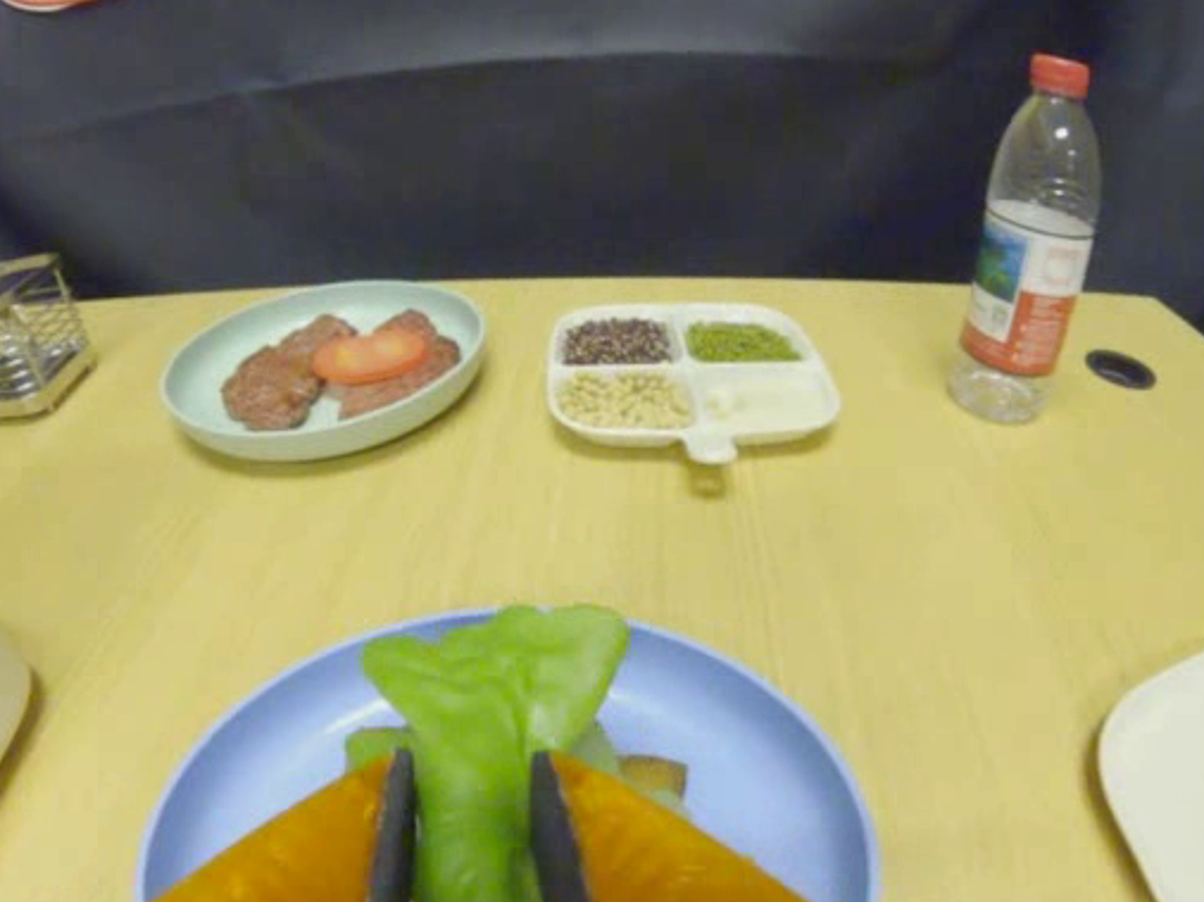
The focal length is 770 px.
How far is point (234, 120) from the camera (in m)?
0.665
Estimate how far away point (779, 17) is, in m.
0.560
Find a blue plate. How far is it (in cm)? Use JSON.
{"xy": [695, 710], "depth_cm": 21.7}
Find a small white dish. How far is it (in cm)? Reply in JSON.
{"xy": [367, 298], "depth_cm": 54.6}
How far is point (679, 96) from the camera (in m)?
0.619
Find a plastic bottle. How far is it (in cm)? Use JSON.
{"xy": [1043, 186], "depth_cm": 29.5}
